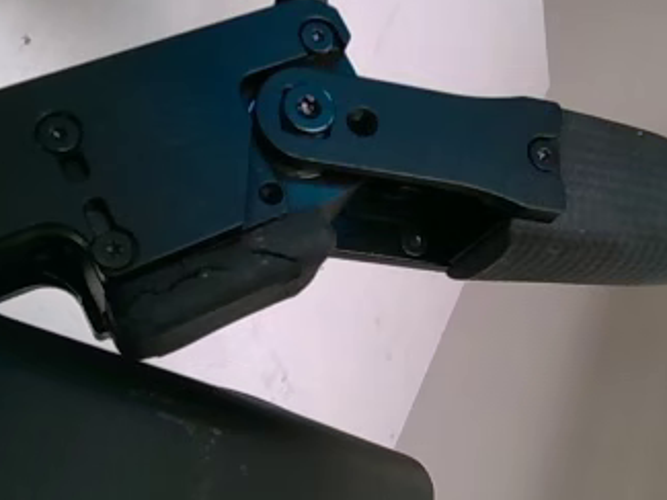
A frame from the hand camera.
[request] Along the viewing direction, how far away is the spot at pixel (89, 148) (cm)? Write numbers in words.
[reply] eight centimetres
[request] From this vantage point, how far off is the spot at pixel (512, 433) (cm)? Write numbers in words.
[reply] one hundred centimetres
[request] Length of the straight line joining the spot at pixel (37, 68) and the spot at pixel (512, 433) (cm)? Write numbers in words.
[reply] eighty-two centimetres
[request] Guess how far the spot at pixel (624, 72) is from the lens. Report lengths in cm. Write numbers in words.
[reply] one hundred forty-three centimetres
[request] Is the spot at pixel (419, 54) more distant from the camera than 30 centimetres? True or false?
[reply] true
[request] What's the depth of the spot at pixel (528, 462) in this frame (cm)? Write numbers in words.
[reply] ninety-nine centimetres
